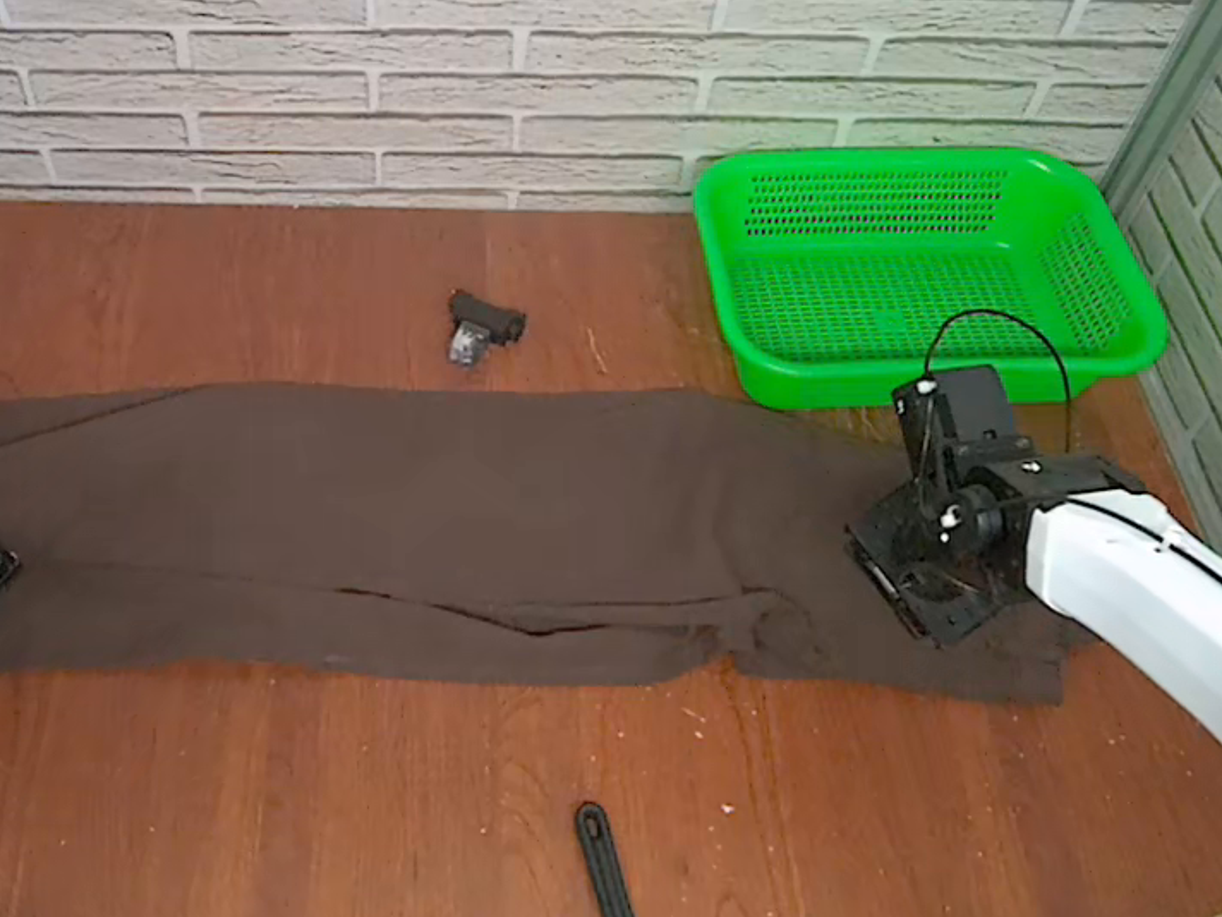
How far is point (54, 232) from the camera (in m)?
1.24
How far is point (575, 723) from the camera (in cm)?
92.1
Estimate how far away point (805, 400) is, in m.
1.10
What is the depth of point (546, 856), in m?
0.86
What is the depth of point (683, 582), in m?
0.96
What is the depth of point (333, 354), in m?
1.14
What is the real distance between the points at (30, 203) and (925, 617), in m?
0.92
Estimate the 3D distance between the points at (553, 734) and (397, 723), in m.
0.12
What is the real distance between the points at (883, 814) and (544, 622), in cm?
27.3
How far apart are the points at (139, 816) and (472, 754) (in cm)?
23.8
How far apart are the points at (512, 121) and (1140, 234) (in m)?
0.64
